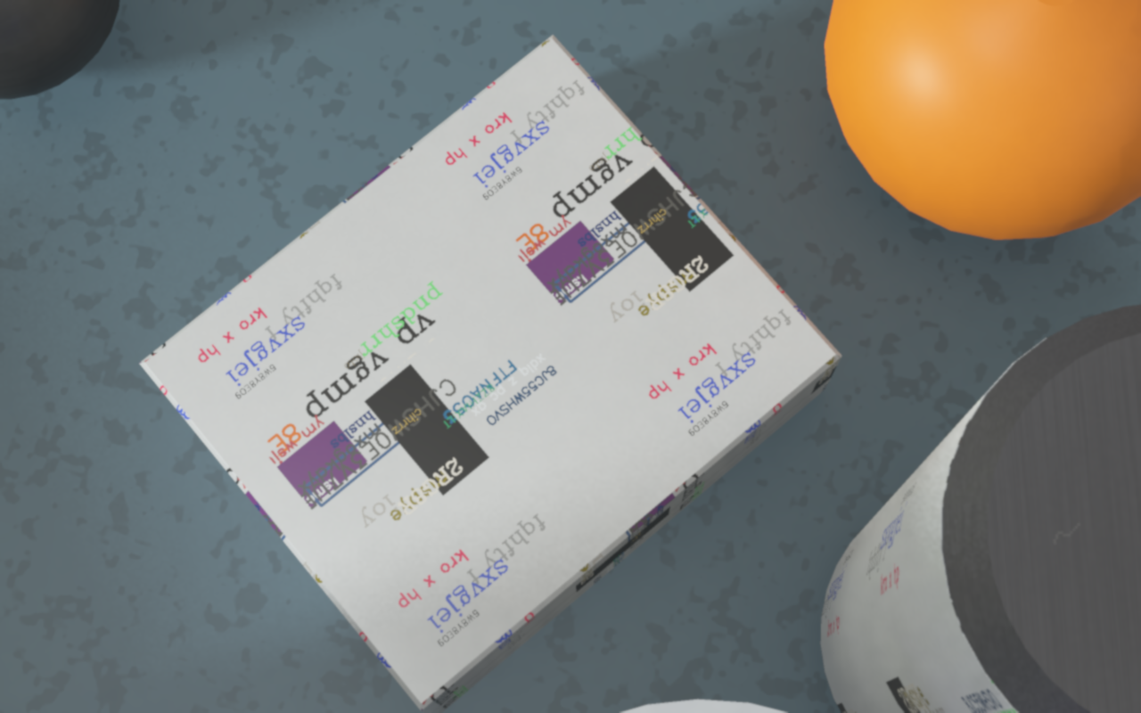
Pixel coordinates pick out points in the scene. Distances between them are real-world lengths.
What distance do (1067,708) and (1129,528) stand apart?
2.0cm

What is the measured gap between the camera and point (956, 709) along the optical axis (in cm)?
23.7

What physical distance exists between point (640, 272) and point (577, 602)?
0.06m

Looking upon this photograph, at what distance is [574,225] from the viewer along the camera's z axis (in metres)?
0.33

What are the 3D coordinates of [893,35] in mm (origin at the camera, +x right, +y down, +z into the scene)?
(51, -51, 311)

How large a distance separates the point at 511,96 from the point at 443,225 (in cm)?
2.5

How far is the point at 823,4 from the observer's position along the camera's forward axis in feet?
1.20

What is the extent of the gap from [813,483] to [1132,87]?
3.46 inches

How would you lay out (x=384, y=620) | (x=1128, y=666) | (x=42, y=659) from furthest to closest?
(x=42, y=659) > (x=384, y=620) > (x=1128, y=666)

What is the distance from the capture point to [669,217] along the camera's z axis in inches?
12.89

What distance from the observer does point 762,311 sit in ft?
1.06

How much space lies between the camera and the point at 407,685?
0.31 m

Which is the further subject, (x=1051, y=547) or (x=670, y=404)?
(x=670, y=404)

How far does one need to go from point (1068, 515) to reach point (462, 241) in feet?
0.47

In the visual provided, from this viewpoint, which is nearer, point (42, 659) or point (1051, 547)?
point (1051, 547)

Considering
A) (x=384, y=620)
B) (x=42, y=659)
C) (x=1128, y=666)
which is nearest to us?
(x=1128, y=666)

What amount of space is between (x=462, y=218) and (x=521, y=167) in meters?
0.01

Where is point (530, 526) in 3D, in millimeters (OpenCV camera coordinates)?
(-6, 27, 316)

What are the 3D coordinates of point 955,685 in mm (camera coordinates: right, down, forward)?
(45, 38, 228)

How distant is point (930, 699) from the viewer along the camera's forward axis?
0.813 feet

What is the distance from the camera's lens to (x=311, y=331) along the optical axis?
0.32m

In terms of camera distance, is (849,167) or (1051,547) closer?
(1051,547)

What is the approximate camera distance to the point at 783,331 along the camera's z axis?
1.058ft
